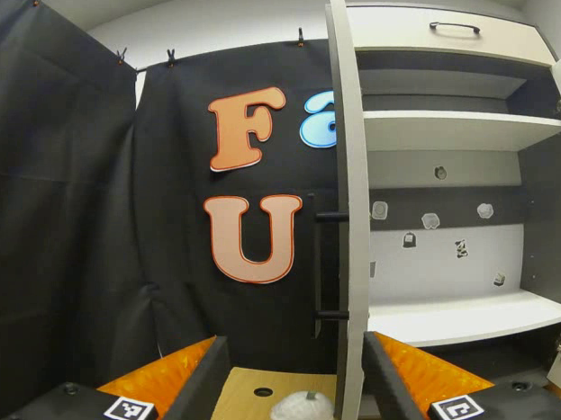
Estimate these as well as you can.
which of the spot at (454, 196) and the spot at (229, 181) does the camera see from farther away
spot at (229, 181)

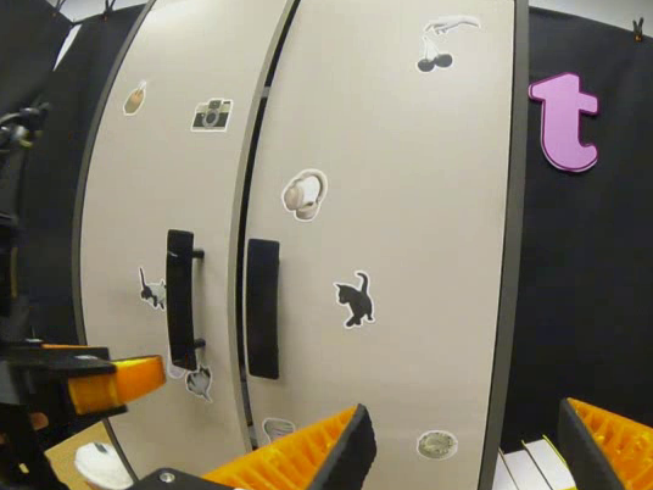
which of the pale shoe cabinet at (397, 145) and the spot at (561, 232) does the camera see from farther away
spot at (561, 232)

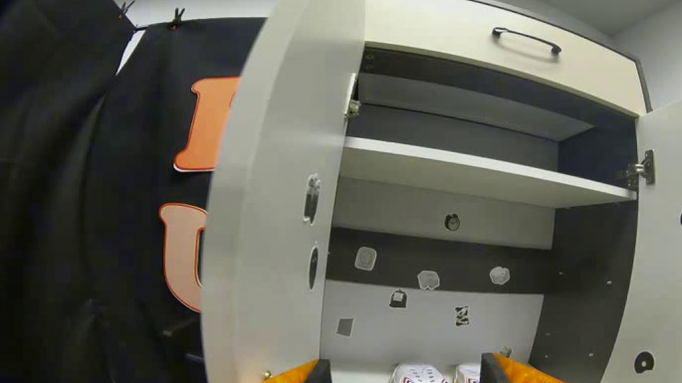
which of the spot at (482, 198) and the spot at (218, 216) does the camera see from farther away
spot at (482, 198)

